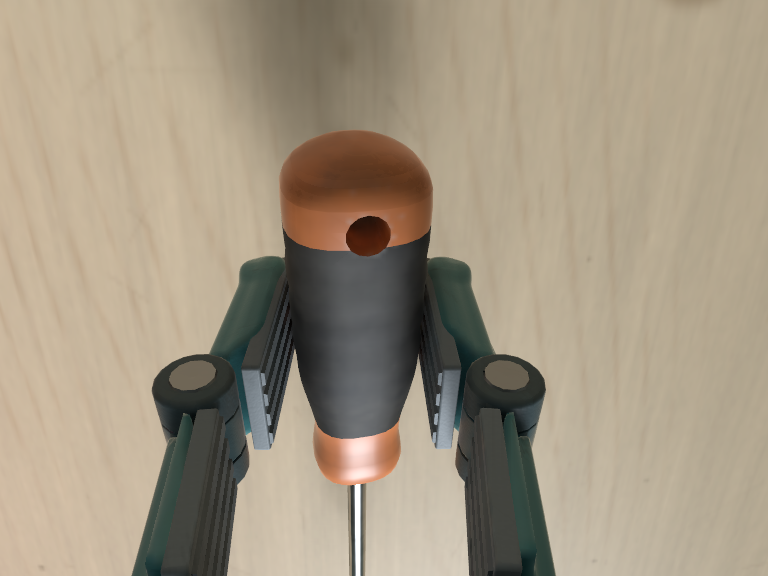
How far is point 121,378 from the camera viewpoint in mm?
210

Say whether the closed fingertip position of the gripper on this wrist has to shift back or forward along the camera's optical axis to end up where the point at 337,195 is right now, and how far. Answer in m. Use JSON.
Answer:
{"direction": "back", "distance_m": 0.035}

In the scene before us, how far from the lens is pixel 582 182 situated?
0.602 feet

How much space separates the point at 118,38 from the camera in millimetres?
163

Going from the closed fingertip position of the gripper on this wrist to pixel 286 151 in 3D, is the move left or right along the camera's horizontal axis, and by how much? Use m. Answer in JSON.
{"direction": "left", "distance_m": 0.025}

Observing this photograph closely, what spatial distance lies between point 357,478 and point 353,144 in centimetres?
9.5

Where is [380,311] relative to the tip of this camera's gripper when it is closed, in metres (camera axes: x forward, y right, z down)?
(-0.019, 0.006, -0.005)

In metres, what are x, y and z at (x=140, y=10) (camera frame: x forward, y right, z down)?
(0.160, -0.072, -0.082)

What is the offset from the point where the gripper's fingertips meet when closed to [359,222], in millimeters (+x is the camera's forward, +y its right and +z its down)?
(-17, 2, -24)

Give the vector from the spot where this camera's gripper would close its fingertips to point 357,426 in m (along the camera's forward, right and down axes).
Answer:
(0.005, 0.000, 0.026)

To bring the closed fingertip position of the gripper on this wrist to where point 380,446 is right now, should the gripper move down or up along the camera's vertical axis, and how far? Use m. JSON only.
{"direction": "down", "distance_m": 0.034}

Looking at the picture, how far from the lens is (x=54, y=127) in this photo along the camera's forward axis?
17.3cm

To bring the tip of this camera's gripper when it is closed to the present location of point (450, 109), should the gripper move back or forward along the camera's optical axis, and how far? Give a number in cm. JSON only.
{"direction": "forward", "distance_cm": 3.7}

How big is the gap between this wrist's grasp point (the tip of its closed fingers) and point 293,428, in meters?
0.101

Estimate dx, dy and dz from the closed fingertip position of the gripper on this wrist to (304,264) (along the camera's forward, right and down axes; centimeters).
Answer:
(-2.6, -0.9, -1.5)

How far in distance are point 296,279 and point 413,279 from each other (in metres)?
0.025

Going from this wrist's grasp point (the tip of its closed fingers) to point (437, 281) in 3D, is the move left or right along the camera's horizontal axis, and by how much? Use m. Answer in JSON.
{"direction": "right", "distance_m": 0.020}

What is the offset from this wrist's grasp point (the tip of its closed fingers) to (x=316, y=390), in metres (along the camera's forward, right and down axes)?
(-0.004, -0.009, 0.015)

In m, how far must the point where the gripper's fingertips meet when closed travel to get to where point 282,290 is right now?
0.021

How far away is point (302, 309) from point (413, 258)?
2.7 cm
